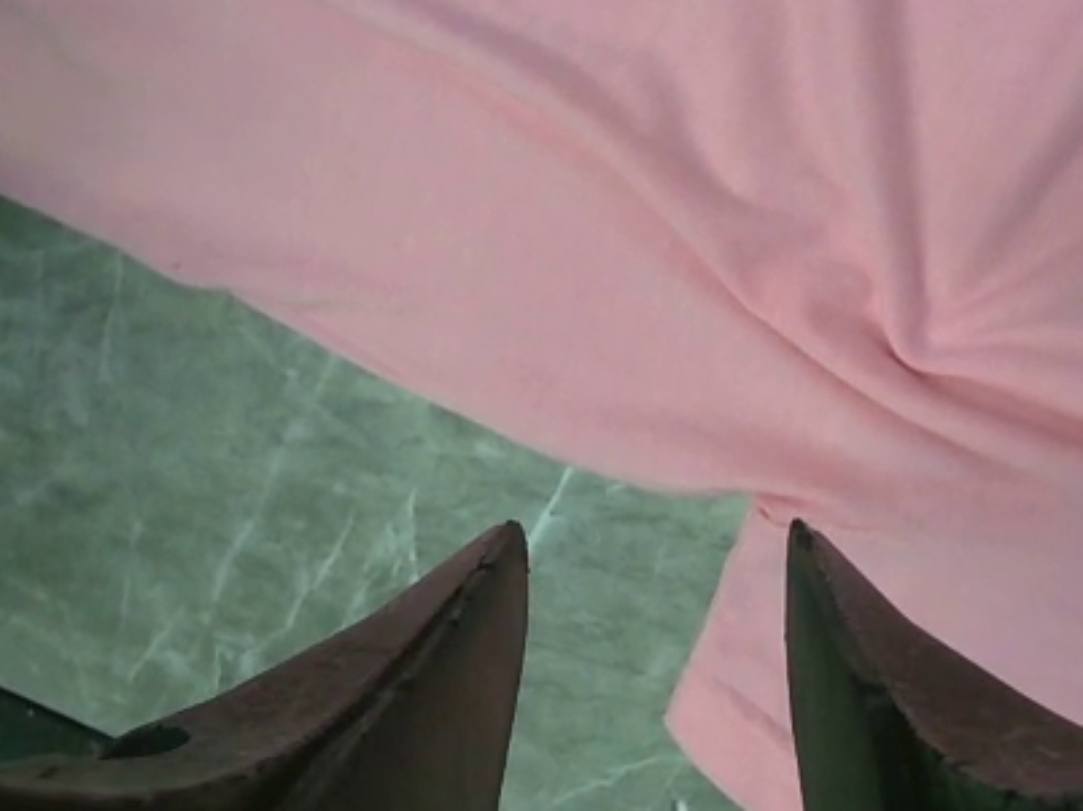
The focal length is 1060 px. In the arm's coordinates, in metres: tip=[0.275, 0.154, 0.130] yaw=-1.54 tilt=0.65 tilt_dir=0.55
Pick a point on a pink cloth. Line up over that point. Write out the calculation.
Pink cloth: pixel (995, 173)
Going straight down, the gripper lands at: (847, 347)
Gap right in the picture ≈ 0.031 m
Gap up in the picture ≈ 0.042 m
Picture right, in the arm's axes = (cos(yaw), sin(yaw)) = (cos(-1.54), sin(-1.54)) = (0.031, -1.000)
Picture up, in the arm's axes = (-sin(yaw), cos(yaw)) = (1.000, 0.031)
Move = gap right * picture right + gap up * picture up = 0.031 * (0.031, -1.000) + 0.042 * (1.000, 0.031) = (0.043, -0.030) m
Target = tip + move = (0.275, 0.154) + (0.043, -0.030) = (0.318, 0.124) m
Distance to move = sqrt(0.043^2 + (-0.030)^2) = 0.052 m
Lined up to begin with (within 0.02 m)? 0.052 >= 0.02, so no
